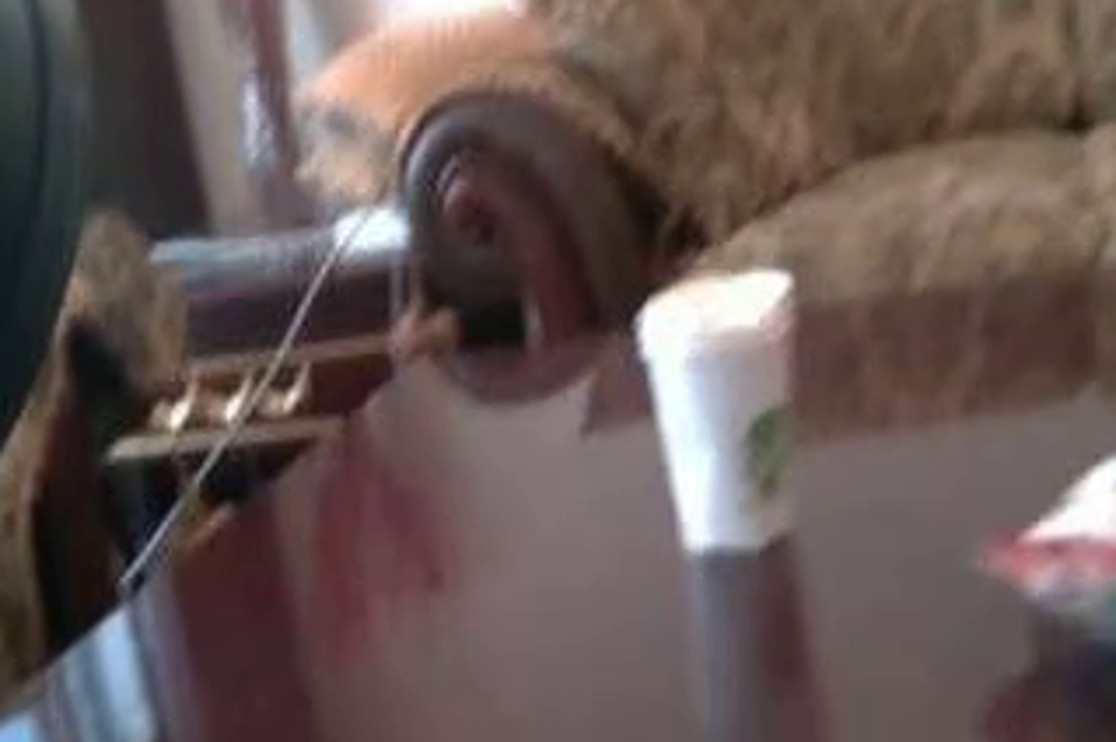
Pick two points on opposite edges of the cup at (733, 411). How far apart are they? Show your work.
Real size ≈ 6.5 cm
Edges: (655, 411), (788, 411)
Apparent size = 788 - 655 = 133 px
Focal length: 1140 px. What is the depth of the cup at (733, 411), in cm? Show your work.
Distance = focal length · real size / apparent size = 1140 · 6.5 / 133 = 55.7 cm
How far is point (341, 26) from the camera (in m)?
2.542
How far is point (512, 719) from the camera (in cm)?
48.8
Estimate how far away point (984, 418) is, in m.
0.656
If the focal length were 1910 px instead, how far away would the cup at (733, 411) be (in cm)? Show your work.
Distance = focal length · real size / apparent size = 1910 · 6.5 / 133 = 93.3 cm
